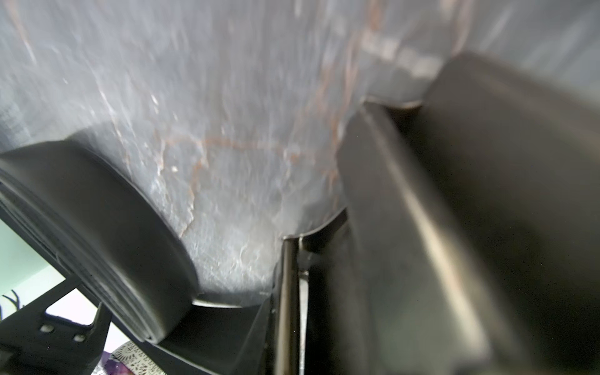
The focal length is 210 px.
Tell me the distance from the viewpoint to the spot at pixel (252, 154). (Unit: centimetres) roughly 8.3 centimetres
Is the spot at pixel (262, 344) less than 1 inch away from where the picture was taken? no
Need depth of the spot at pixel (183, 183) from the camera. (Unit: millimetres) roughly 100 millimetres
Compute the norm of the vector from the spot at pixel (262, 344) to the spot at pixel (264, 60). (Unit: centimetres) roughly 8.2 centimetres
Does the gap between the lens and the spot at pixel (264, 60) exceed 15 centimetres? no
